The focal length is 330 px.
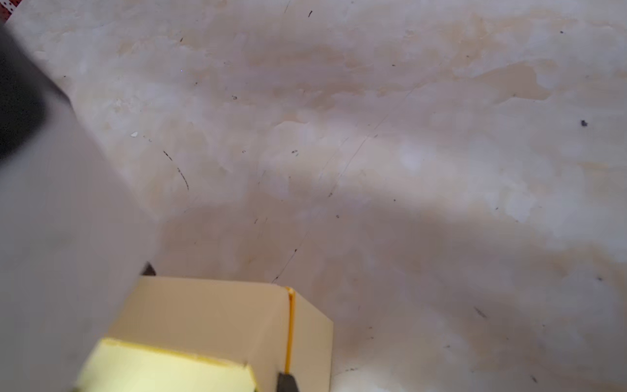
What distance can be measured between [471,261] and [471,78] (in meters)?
0.118

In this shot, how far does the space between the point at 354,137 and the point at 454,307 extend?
119 mm

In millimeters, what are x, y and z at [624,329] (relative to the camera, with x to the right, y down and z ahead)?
(146, 61, 175)

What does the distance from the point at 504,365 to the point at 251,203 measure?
0.170 m

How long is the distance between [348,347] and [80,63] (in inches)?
15.13

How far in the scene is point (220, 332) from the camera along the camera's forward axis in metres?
0.088

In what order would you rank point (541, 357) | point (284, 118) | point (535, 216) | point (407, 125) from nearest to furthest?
point (541, 357) → point (535, 216) → point (407, 125) → point (284, 118)

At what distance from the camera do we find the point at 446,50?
9.98 inches

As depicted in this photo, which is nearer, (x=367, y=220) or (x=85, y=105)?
(x=367, y=220)

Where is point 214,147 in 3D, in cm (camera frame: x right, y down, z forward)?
(-8.1, -3.6, 26.1)

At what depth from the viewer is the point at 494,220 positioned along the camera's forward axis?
0.669 feet

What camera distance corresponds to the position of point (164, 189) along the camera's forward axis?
25.5 centimetres

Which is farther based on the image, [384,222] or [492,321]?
[384,222]

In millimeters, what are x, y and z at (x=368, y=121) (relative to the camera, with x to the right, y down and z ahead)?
(37, -49, 244)

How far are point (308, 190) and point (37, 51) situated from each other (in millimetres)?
393

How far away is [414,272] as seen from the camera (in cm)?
20.0

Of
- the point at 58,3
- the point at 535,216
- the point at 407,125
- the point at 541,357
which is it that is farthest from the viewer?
the point at 58,3

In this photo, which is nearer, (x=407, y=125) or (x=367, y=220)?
(x=367, y=220)

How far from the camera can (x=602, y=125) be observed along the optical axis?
8.41 inches

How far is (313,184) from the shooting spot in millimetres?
233

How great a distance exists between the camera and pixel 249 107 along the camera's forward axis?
0.884 feet

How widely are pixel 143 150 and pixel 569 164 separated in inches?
11.86

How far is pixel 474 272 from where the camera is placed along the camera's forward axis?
19.5 cm
